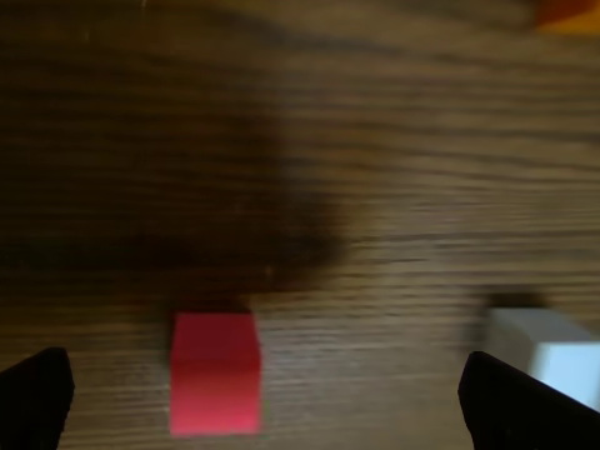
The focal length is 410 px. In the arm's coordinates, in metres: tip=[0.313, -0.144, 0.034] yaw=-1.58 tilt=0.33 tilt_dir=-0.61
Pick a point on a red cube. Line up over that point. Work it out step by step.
Red cube: pixel (214, 373)
Going straight down, the gripper lands at: (251, 329)
Error right in the picture: about -0.011 m
Error up in the picture: about -0.007 m
Picture right, in the arm's axes = (cos(yaw), sin(yaw)) = (cos(-1.58), sin(-1.58)) = (-0.009, -1.000)
Picture up, in the arm's axes = (-sin(yaw), cos(yaw)) = (1.000, -0.009)
Move = error right * picture right + error up * picture up = -0.011 * (-0.009, -1.000) + (-0.007) * (1.000, -0.009) = (-0.007, 0.011) m
Goal = tip + move = (0.313, -0.144) + (-0.007, 0.011) = (0.306, -0.133) m
Length of the move = sqrt((-0.007)^2 + 0.011^2) = 0.013 m
Lined up before the move (within 0.02 m)? 0.013 < 0.02, so yes
